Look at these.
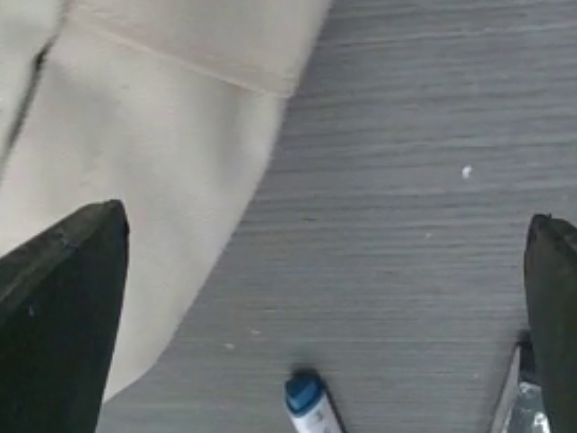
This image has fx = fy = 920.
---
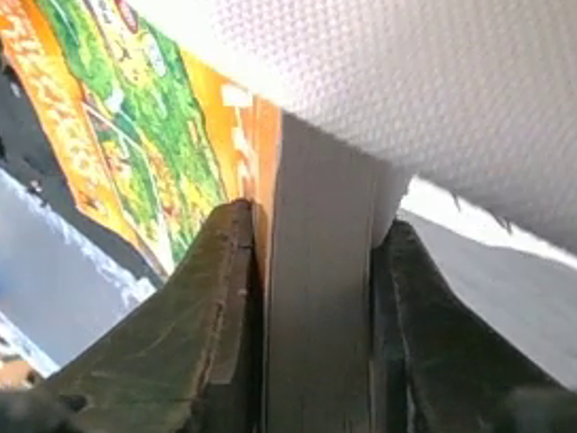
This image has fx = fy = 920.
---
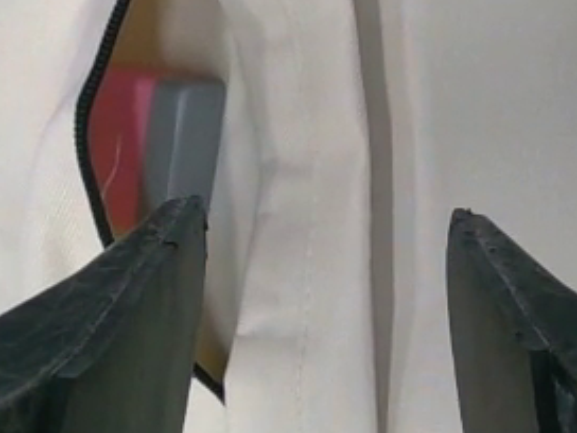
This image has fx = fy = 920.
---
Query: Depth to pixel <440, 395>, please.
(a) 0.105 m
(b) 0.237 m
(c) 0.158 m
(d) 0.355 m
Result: (b)
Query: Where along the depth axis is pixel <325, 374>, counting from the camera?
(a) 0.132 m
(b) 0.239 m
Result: (b)
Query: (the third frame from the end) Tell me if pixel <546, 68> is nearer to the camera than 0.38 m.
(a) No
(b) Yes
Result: (b)
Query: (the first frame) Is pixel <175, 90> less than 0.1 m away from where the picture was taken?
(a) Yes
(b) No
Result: (b)
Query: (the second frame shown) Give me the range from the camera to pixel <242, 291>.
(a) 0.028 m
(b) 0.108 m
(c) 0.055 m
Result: (b)
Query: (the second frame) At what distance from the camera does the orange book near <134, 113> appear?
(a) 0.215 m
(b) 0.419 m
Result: (a)
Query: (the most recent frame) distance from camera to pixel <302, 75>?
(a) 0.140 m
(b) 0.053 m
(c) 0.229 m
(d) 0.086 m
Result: (c)
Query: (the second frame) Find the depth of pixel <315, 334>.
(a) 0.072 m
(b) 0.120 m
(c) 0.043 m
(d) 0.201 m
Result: (b)
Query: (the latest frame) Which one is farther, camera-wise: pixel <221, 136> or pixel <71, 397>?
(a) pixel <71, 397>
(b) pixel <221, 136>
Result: (b)
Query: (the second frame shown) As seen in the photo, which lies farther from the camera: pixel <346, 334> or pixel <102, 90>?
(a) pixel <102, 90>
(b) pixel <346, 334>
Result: (a)
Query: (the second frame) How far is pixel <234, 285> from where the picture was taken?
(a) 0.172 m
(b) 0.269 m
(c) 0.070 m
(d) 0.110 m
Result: (d)
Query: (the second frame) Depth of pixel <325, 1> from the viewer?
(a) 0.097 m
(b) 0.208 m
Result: (a)
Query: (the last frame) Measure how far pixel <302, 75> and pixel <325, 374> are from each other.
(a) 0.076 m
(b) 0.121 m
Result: (a)
